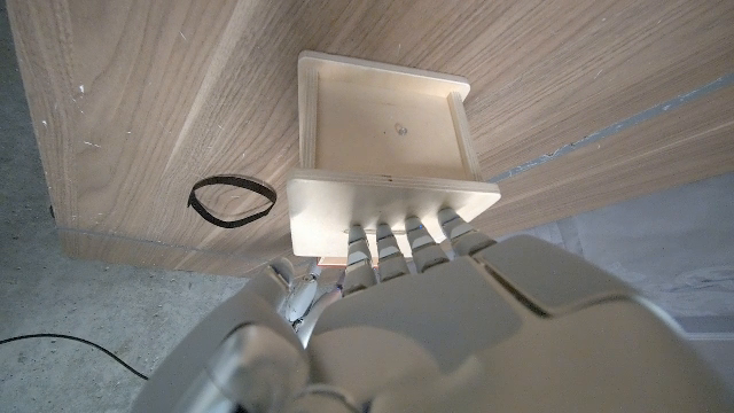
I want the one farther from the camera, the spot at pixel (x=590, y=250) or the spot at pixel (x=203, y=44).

spot at pixel (x=590, y=250)

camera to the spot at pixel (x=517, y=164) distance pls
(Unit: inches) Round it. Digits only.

14

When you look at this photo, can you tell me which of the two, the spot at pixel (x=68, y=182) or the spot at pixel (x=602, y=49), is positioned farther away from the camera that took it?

spot at pixel (x=68, y=182)

